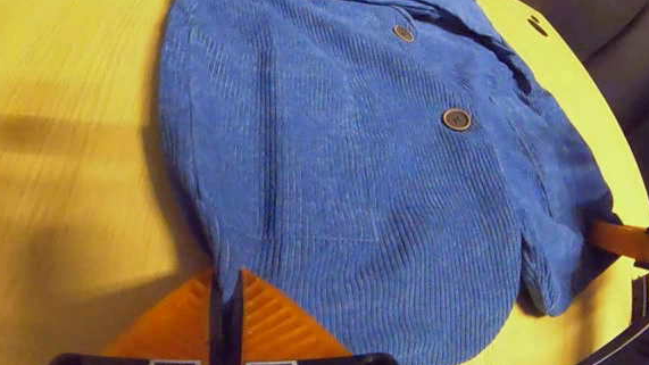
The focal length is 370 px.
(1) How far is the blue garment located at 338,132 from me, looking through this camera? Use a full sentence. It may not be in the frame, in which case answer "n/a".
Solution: The blue garment located at 338,132 is at a depth of 211 mm.
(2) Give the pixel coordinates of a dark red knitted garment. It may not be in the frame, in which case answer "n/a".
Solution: n/a
